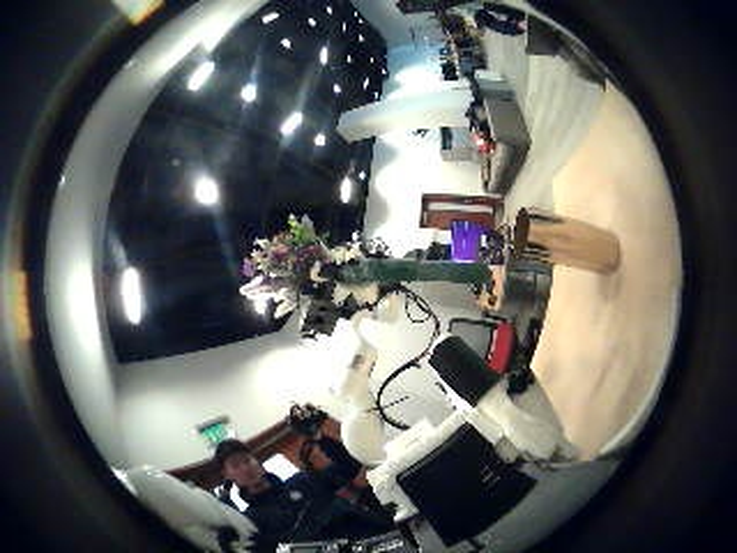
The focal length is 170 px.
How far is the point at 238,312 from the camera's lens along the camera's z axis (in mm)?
2330

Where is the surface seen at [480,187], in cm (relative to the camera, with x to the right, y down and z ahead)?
(271.7, -195.4, 332.1)

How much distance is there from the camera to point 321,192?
3.45 m

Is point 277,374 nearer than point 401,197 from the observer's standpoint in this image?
Yes

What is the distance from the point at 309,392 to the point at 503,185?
175.33 inches

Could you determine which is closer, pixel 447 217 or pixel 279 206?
pixel 279 206

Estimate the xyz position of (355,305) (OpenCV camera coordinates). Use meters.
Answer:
(-0.015, 0.069, 0.355)

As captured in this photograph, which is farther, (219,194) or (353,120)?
(353,120)

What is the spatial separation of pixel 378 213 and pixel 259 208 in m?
2.86

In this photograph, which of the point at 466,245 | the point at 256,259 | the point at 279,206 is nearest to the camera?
the point at 256,259

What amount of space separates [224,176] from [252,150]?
2.004 ft

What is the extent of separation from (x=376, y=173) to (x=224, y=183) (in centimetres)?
371.7

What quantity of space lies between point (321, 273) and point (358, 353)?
0.27 m

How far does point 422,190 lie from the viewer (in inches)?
152.68

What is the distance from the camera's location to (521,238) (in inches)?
10.82

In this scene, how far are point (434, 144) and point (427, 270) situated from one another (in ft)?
16.61

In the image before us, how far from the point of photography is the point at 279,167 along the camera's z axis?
251.6 cm

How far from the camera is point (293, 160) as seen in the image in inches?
106.62

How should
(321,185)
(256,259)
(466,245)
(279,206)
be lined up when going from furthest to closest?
(321,185) → (279,206) → (466,245) → (256,259)

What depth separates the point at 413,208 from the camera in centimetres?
398.0

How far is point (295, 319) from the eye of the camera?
3025 millimetres

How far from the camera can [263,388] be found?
4.946 feet

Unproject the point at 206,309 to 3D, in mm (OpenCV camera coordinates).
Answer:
(-2213, 536, 1887)
